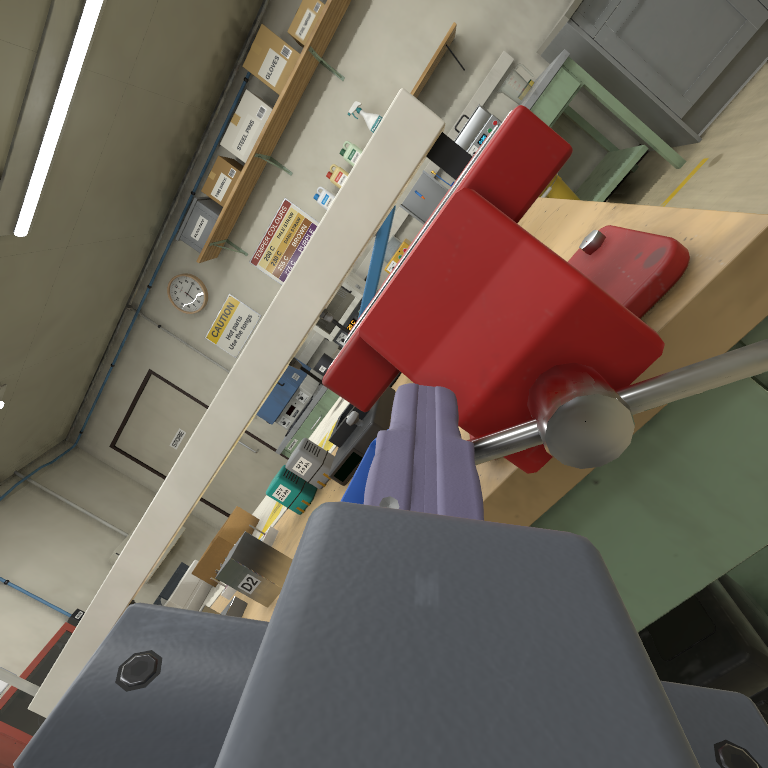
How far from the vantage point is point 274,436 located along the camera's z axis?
12.746ft

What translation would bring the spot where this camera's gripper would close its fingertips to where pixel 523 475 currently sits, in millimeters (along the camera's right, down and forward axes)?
(68, 46, 102)

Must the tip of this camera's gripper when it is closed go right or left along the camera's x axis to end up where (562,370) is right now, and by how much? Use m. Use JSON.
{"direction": "right", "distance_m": 0.049}

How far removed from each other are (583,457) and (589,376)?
0.091ft

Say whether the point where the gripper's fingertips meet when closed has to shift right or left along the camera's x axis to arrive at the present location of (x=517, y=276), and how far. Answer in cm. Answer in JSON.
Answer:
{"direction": "right", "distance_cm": 3.5}

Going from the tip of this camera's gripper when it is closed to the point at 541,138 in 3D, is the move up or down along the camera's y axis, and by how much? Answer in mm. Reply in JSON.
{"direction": "up", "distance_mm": 100}

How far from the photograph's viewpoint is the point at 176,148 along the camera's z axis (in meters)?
2.83

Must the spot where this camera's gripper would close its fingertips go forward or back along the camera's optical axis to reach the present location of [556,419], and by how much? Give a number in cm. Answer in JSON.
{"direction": "back", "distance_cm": 2.0}

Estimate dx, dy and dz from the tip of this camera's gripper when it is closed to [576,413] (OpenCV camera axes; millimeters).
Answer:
(47, 1, -21)

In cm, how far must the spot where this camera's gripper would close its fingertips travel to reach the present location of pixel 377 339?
4.3

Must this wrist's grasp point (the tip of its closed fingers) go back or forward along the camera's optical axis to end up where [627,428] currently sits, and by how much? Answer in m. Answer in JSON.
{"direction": "back", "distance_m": 0.021}

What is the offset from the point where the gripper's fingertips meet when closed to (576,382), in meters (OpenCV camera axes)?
(0.050, -0.009, -0.015)

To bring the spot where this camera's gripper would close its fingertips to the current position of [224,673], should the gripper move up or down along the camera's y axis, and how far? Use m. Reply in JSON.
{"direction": "down", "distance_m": 0.026}

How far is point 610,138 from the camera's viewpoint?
2.79m

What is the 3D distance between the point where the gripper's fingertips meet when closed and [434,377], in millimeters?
25

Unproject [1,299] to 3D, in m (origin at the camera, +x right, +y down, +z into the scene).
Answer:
(-1.912, -0.422, 2.267)

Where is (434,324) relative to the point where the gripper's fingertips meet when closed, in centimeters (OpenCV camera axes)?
(0.6, -3.3, 1.9)

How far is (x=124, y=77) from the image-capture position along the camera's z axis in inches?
82.36

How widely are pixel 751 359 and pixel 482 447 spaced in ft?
0.29

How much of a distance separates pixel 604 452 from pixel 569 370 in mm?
31
